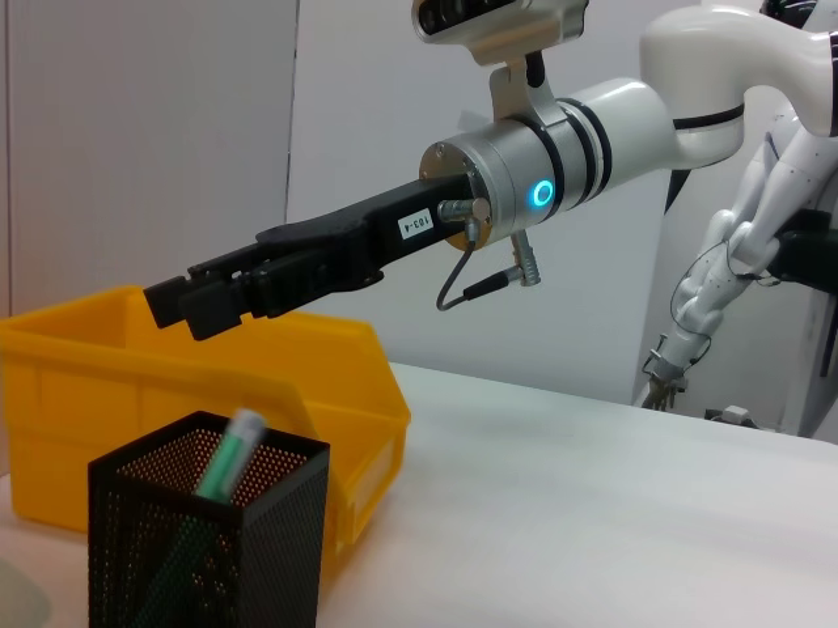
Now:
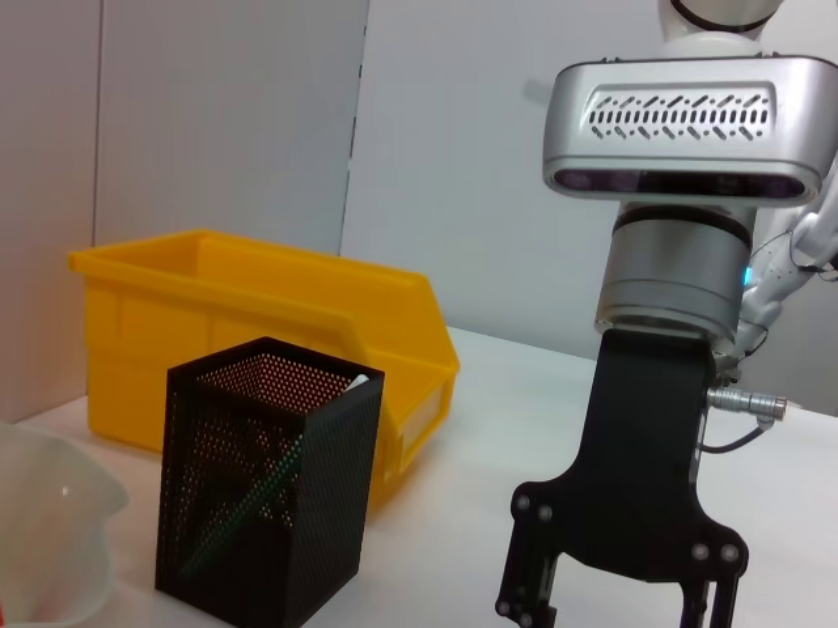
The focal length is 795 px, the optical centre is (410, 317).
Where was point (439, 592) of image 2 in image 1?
out of view
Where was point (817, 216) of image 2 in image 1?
[752, 224]
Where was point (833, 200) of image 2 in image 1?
[767, 205]
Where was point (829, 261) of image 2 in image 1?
[766, 268]
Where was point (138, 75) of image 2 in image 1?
[52, 129]
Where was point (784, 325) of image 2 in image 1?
[726, 331]
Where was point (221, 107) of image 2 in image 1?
[146, 155]
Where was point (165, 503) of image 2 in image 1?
[94, 608]
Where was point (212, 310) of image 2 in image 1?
[141, 381]
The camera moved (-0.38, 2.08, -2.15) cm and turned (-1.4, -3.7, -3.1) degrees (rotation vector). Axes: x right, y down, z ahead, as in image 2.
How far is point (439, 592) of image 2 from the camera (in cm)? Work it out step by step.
Match in image 1: out of view, so can't triangulate
Depth ~ 40.6 cm
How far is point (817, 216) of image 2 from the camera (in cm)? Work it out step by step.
Match in image 1: (752, 224)
Lens distortion: small
Without the rotation = (752, 224) rotated by (1.4, 3.7, 3.1) degrees = (821, 222)
Disparity in y = 222 - 216 = 6 px, too small to triangulate
Depth ~ 176.9 cm
